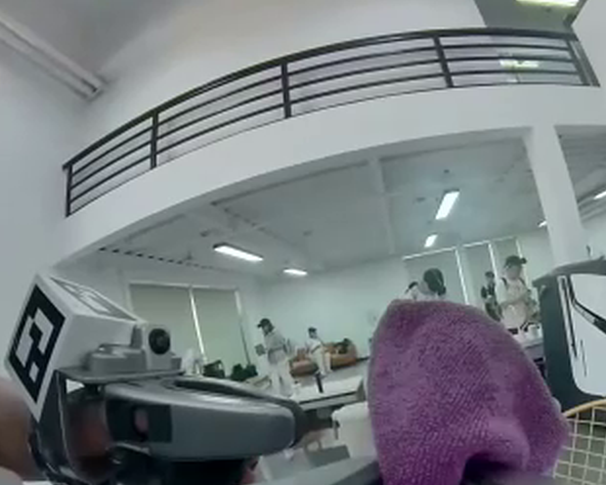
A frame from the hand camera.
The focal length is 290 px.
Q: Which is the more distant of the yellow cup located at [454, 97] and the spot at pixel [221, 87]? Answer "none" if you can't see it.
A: none
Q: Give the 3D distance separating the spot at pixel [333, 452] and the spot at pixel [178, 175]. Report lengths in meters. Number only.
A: 2.94
